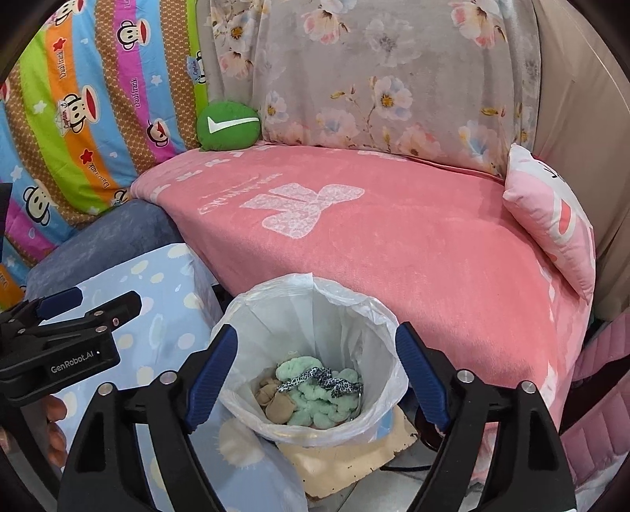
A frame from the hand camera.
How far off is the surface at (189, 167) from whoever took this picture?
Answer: The surface at (189, 167) sits about 888 millimetres away.
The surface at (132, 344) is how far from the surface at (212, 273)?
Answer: Approximately 356 millimetres.
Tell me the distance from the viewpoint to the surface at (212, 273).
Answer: Approximately 635 millimetres.
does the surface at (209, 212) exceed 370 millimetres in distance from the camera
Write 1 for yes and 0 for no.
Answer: 1
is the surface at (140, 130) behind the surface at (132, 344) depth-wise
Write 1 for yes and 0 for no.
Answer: 1
